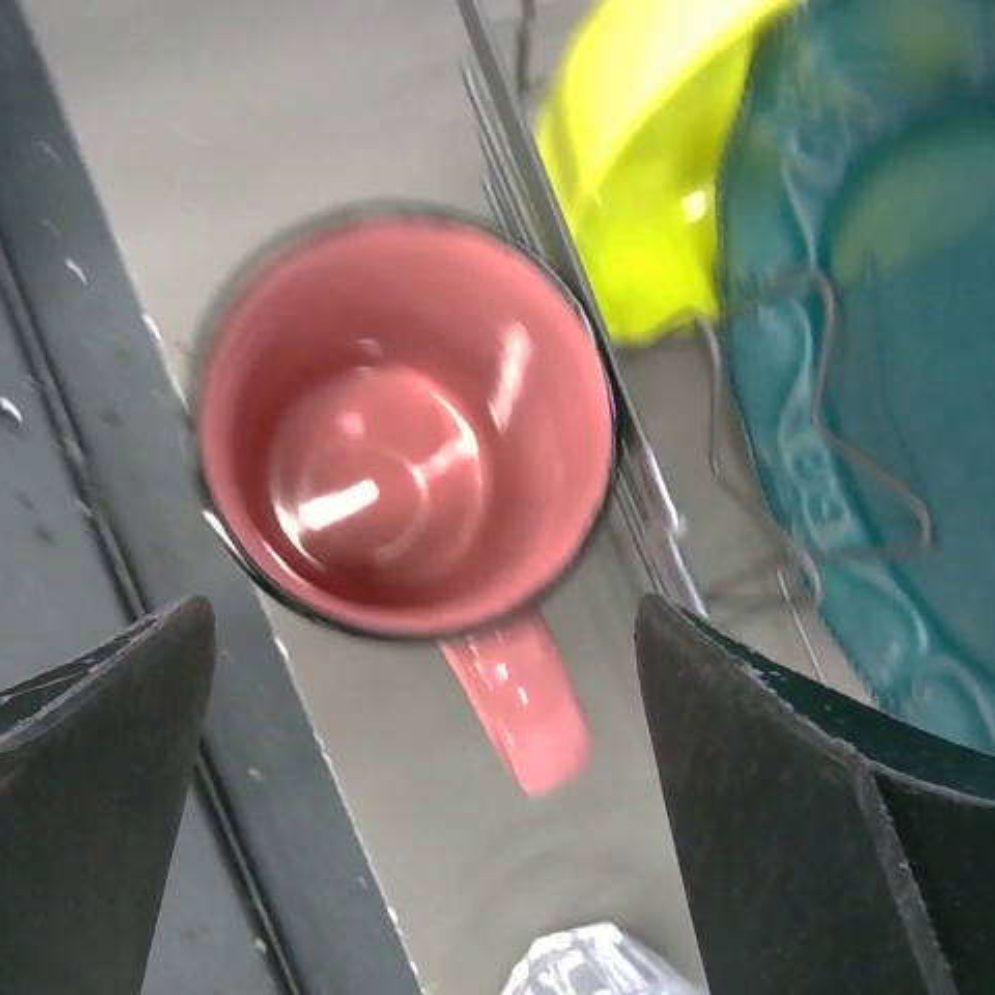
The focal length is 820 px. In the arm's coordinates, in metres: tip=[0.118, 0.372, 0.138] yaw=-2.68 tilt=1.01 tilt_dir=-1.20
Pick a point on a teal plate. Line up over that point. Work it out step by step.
Teal plate: at (917, 156)
Spot straight below the gripper: (418, 614)
Error right in the image ≈ 0.096 m
Error up in the image ≈ 0.091 m
Image right, in the arm's axes = (cos(yaw), sin(yaw)) = (cos(-2.68), sin(-2.68)) = (-0.895, -0.445)
Image up, in the arm's axes = (-sin(yaw), cos(yaw)) = (0.445, -0.895)
Move = error right × image right + error up × image up = 0.096 × (-0.895, -0.445) + 0.091 × (0.445, -0.895) = (-0.045, -0.124) m
New position = tip + move = (0.118, 0.372) + (-0.045, -0.124) = (0.073, 0.248) m
Distance to move = √((-0.045)² + (-0.124)²) = 0.132 m
Lined up before moving (within 0.02 m)? 0.132 ≥ 0.02, so no
